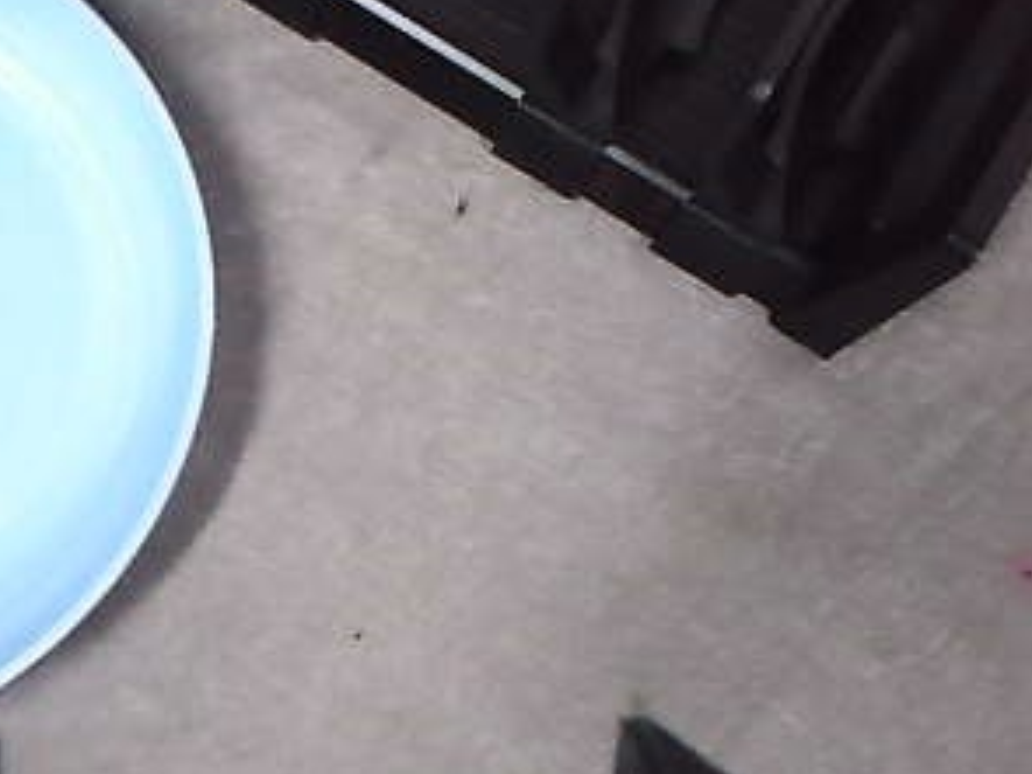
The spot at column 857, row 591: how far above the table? roughly 0.0 cm
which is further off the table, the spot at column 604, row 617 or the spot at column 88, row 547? the spot at column 88, row 547
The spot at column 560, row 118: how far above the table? roughly 2.2 cm
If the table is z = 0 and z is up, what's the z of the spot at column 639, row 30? roughly 2.5 cm
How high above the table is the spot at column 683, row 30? roughly 1.7 cm
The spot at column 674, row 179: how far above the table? roughly 2.2 cm
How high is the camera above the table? roughly 36.6 cm
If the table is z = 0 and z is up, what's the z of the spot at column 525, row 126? roughly 1.6 cm
